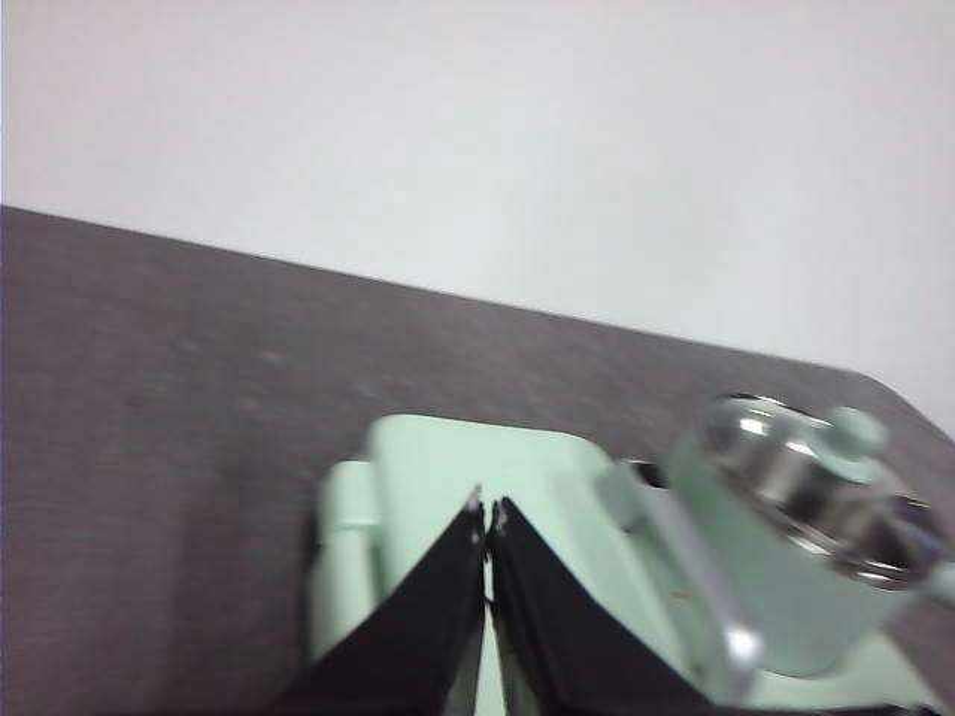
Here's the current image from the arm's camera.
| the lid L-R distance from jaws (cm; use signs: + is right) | 19.4 |
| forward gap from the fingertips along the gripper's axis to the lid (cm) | 26.1 |
